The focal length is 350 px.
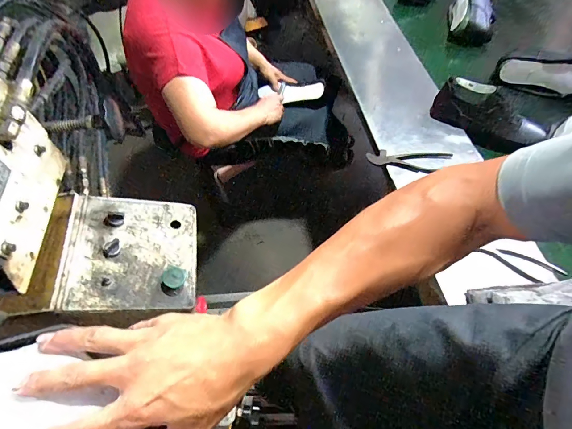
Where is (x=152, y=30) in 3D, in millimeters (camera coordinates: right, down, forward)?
(-313, -432, 809)

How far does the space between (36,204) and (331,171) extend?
97.6cm

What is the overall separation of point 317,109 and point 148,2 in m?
0.585

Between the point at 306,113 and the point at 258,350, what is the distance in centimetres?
101.6

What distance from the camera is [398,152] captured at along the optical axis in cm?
85.3

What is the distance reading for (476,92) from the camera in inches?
32.97

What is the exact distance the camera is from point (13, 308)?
21.06 inches

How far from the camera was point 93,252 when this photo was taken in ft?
2.068

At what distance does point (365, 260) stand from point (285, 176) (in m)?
1.067

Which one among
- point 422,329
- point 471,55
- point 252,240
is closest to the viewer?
point 422,329

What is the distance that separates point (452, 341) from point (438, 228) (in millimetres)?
292

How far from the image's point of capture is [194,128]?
2.841 ft

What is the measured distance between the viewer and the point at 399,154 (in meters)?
0.842

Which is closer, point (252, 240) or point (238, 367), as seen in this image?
point (238, 367)

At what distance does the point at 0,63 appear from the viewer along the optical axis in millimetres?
468

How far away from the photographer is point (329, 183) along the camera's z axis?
133.1 cm

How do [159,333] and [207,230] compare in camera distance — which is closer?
[159,333]

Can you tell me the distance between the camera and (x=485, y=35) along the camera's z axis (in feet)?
3.786

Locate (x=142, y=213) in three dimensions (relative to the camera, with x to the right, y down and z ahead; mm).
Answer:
(-292, -2, 700)

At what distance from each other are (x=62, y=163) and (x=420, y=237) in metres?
0.525

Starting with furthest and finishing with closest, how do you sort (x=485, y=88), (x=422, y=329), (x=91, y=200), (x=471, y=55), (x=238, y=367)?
(x=471, y=55)
(x=485, y=88)
(x=91, y=200)
(x=422, y=329)
(x=238, y=367)

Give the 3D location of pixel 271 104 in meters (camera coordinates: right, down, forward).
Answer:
(-0.044, -0.345, 1.082)
